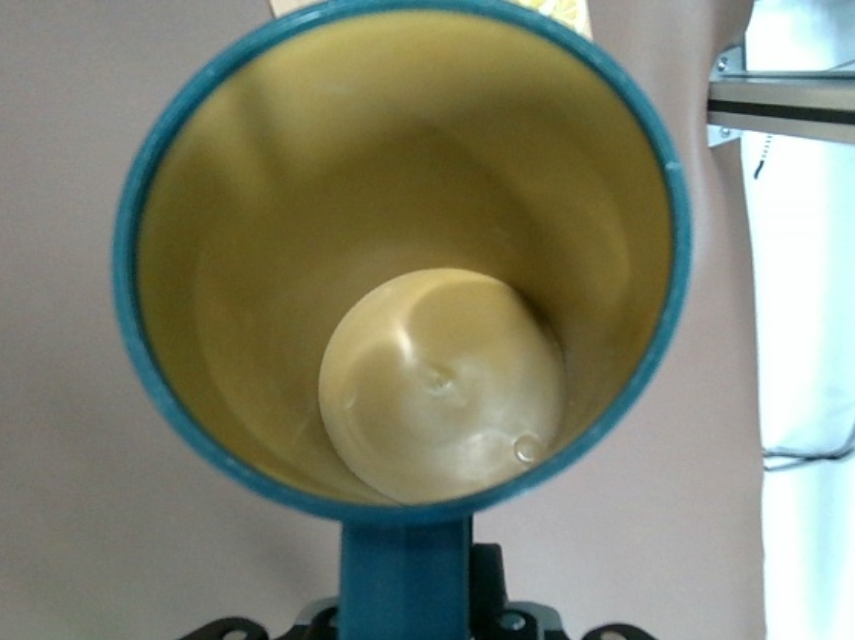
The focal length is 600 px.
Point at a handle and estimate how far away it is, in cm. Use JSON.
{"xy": [406, 605], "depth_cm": 9.8}
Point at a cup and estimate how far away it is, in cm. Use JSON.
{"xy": [403, 261], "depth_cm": 16.4}
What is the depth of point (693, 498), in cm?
80.7
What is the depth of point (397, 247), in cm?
15.8
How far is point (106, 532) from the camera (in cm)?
58.7
